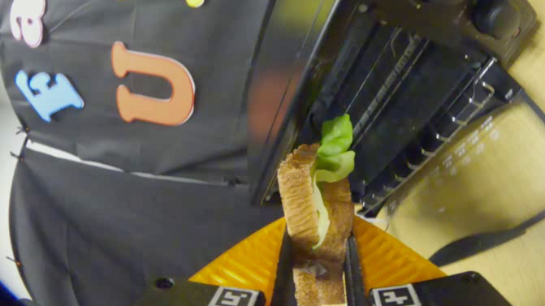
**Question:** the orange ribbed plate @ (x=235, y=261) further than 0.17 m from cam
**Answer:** No.

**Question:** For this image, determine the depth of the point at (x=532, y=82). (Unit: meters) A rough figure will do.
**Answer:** About 0.14 m.

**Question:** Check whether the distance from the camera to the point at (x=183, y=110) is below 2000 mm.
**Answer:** Yes.

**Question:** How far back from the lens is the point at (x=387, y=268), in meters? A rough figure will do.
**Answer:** About 0.08 m.

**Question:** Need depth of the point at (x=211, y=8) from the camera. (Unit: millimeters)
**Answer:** About 541 mm.

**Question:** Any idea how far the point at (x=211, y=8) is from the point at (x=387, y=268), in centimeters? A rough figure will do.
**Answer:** About 67 cm.

